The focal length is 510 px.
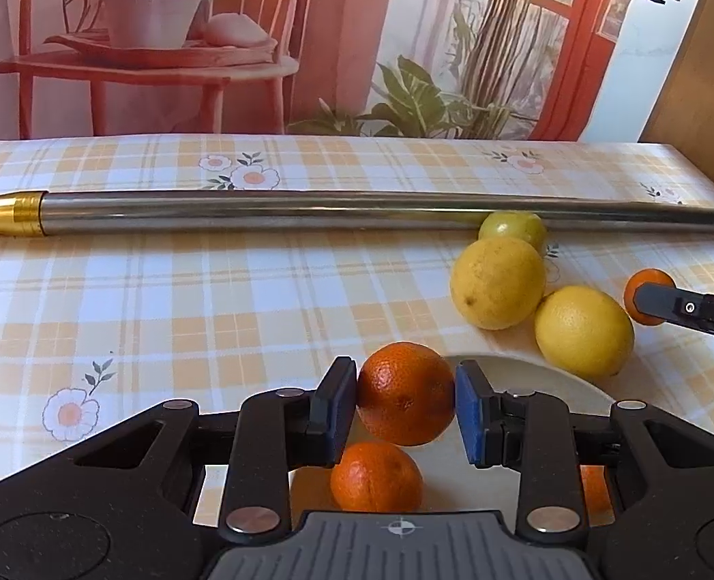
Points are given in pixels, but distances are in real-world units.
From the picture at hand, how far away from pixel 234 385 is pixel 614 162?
49.4 centimetres

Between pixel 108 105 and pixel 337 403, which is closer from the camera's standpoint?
pixel 337 403

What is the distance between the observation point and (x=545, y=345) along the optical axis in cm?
27.6

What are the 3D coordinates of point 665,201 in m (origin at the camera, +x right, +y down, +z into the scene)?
(0.336, -0.092, 0.478)

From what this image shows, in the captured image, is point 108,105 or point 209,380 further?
point 108,105

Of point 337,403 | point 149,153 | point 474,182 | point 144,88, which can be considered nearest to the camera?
point 337,403

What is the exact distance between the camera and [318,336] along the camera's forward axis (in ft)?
0.938

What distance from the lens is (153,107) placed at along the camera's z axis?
0.671m

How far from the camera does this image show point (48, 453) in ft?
0.667

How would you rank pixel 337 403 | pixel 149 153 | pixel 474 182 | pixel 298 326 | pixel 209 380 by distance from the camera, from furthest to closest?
pixel 474 182 > pixel 149 153 > pixel 298 326 > pixel 209 380 > pixel 337 403

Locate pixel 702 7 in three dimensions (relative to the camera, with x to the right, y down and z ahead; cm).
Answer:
(46.7, -38.1, 49.9)

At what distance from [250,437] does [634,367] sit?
0.965 feet

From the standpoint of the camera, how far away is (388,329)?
29.7 cm

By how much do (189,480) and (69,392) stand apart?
18.6 centimetres

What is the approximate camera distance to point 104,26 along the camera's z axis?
0.570 metres

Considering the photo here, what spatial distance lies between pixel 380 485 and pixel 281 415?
4.19 inches

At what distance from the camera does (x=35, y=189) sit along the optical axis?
333mm

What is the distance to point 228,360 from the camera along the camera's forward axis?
263 mm

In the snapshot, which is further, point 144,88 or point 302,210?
point 144,88

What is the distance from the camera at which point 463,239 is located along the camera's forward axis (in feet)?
1.211

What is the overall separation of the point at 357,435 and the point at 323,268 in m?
0.129

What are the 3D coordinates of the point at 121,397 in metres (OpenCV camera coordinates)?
(-0.119, 0.055, 0.235)

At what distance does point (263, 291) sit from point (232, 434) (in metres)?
0.211
